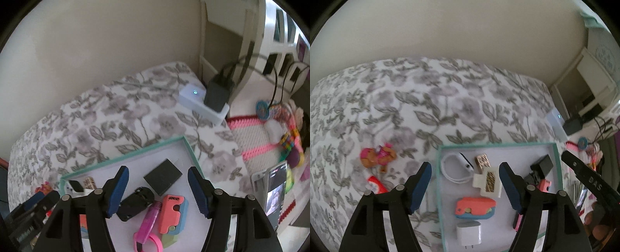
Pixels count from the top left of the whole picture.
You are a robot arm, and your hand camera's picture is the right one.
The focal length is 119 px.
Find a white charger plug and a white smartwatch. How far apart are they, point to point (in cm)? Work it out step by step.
White charger plug: at (469, 235), depth ~ 14.4 cm
White smartwatch: at (457, 169), depth ~ 21.3 cm
Difference in the image plane ~ 10.6 cm
Depth difference = 21.3 - 14.4 = 6.9 cm
Straight-line distance = sqrt(difference in the image plane**2 + depth difference**2) = sqrt(10.6**2 + 6.9**2) = 12.6 cm
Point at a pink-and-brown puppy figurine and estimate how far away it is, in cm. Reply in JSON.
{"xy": [377, 156], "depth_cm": 17.4}
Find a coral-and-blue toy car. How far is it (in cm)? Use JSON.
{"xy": [475, 208], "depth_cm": 17.2}
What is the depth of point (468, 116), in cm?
26.4
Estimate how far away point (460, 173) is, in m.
0.212
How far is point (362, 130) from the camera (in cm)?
20.5
